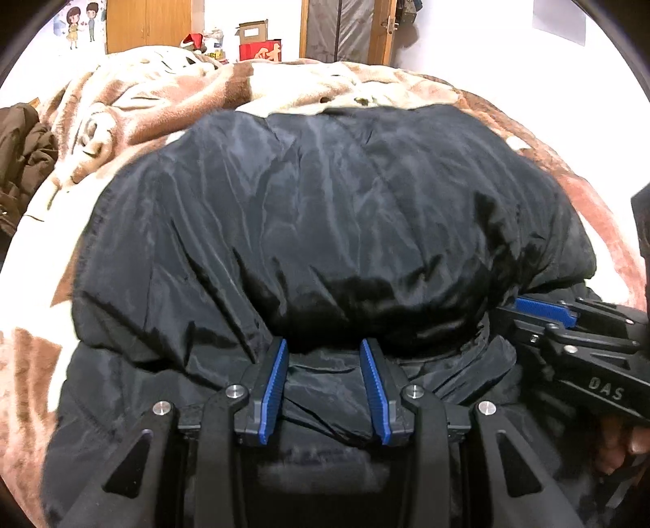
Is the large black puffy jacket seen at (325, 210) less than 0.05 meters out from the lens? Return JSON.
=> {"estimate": false}
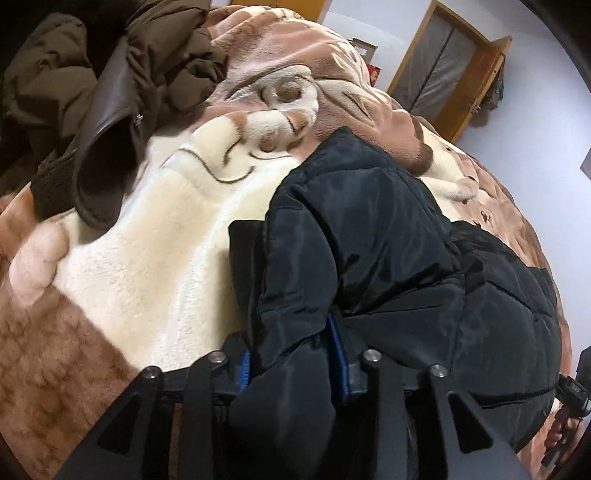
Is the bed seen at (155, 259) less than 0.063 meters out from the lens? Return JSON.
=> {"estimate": false}
